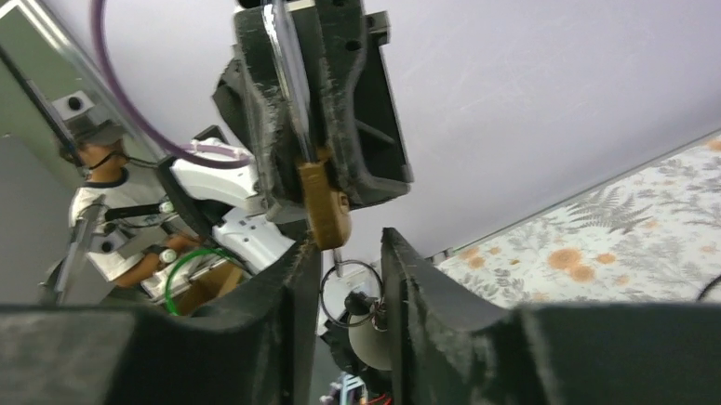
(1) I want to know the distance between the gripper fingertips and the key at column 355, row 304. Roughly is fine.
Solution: About 38 cm
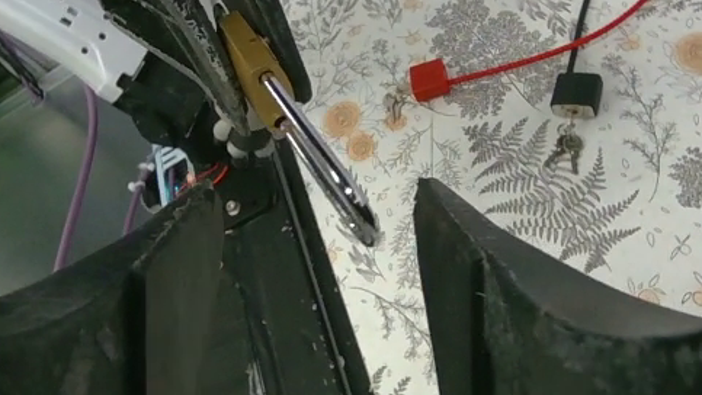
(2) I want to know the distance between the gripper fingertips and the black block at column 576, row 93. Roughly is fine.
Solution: About 39 cm
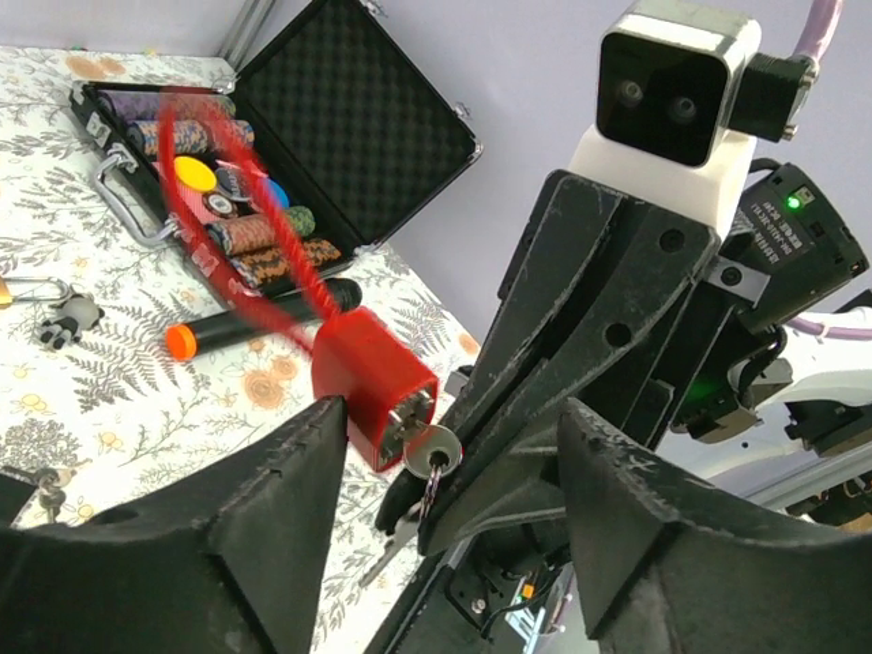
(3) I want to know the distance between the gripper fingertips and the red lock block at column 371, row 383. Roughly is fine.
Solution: About 2 cm
